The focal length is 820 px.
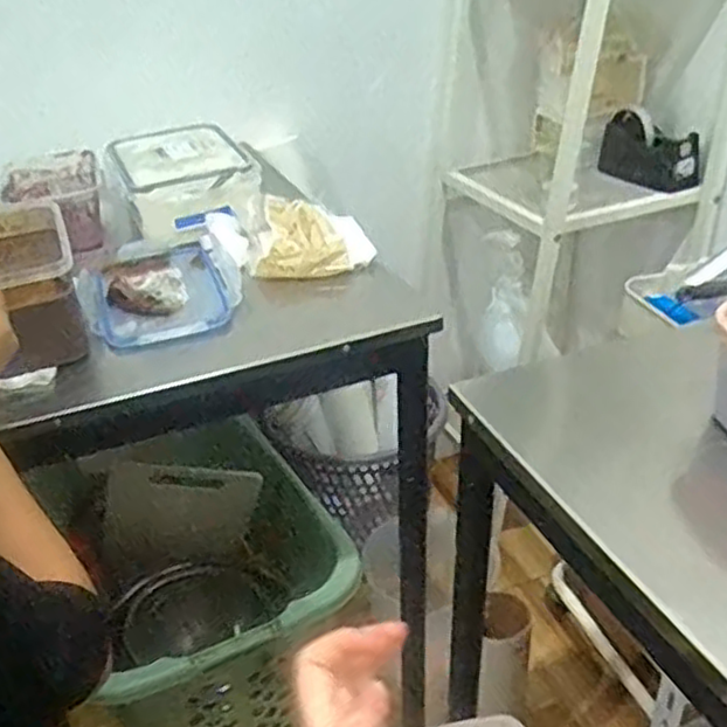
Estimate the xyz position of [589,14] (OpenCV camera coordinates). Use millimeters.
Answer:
(282, -436, 1118)

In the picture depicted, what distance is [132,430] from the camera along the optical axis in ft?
2.422

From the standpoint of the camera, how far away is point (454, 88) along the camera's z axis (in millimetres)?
1487

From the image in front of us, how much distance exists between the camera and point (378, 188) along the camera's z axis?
1506mm

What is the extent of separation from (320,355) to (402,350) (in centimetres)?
8.8

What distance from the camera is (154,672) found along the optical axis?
0.952m

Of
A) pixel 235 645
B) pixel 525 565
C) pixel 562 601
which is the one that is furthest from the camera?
pixel 525 565

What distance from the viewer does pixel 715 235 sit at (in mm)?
1320

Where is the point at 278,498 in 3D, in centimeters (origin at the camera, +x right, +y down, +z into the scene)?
(-13.8, 22.0, 132.0)

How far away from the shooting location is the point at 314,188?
56.25 inches

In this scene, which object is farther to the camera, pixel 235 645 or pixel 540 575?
pixel 540 575

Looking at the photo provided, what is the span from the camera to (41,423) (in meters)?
0.686

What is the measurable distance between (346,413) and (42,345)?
567 millimetres

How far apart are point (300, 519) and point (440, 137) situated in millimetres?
719

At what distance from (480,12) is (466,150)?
0.745 feet

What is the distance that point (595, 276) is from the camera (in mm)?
1612

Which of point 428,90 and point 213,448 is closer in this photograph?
point 213,448

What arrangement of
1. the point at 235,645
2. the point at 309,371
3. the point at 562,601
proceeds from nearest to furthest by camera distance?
1. the point at 309,371
2. the point at 235,645
3. the point at 562,601

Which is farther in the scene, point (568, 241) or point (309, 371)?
point (568, 241)

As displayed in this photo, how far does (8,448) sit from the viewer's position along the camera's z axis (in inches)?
26.82

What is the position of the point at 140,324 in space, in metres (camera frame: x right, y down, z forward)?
(-0.221, -0.038, 0.810)

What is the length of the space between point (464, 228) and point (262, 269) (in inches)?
31.11

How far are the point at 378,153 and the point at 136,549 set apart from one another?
79.3cm
